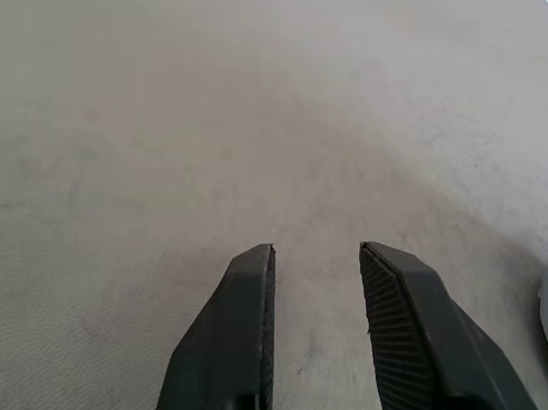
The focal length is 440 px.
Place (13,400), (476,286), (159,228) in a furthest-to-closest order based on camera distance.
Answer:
(476,286) > (159,228) > (13,400)

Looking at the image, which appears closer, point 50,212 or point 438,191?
point 50,212

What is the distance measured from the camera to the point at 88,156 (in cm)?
11.3

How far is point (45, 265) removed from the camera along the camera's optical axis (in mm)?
93

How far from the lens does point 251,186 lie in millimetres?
132

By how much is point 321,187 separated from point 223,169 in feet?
0.11

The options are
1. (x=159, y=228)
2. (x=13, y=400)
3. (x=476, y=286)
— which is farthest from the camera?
(x=476, y=286)

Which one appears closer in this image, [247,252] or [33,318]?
[33,318]

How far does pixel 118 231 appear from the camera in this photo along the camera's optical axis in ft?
0.34

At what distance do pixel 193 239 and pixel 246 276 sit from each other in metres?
0.03

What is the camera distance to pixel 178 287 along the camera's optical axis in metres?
0.10

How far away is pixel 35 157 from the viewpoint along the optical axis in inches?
4.18

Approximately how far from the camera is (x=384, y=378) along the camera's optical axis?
8.0cm

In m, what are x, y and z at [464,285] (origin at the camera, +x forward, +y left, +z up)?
(0.152, -0.067, -0.028)

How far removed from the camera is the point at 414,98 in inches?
8.37

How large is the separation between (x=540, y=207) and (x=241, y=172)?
0.534ft

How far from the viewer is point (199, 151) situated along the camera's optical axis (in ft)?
0.43

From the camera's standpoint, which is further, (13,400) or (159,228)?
(159,228)

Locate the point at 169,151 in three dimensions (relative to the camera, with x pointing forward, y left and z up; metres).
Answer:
(0.125, 0.030, 0.015)

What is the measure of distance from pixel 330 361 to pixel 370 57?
159 mm

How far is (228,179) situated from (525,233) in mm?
142

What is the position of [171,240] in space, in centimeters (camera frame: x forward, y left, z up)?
(11.0, 2.6, -0.9)
